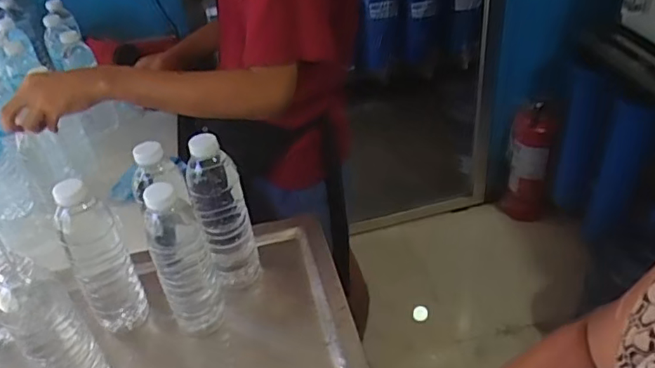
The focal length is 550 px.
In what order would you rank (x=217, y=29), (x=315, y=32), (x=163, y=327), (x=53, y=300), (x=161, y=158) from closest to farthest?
(x=53, y=300), (x=161, y=158), (x=163, y=327), (x=217, y=29), (x=315, y=32)

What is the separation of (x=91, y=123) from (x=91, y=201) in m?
0.588

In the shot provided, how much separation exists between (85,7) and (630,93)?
1.462 metres

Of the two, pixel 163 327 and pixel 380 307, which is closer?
pixel 163 327

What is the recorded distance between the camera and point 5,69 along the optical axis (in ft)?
3.324

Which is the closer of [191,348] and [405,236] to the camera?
[191,348]

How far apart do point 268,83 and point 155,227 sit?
10.43 inches

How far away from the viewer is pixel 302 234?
767 millimetres

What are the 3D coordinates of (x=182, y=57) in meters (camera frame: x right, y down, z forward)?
(-0.289, -0.253, 1.097)

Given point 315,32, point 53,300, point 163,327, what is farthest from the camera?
point 315,32

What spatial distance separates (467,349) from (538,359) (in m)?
1.261

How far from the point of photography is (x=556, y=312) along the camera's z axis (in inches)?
68.99

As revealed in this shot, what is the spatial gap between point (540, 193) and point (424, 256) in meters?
0.493

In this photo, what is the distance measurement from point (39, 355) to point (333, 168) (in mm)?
686

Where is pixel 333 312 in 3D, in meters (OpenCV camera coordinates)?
(0.007, 0.153, 0.661)

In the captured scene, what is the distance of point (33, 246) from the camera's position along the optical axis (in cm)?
95.5

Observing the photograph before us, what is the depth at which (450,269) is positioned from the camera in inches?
71.75

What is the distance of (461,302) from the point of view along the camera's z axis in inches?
70.13

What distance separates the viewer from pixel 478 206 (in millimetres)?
2142

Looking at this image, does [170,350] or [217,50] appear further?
[217,50]

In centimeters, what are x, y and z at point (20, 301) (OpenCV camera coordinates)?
(-28.1, 10.7, 50.4)

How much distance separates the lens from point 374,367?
1.755m

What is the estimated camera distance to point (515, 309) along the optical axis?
1.777 m
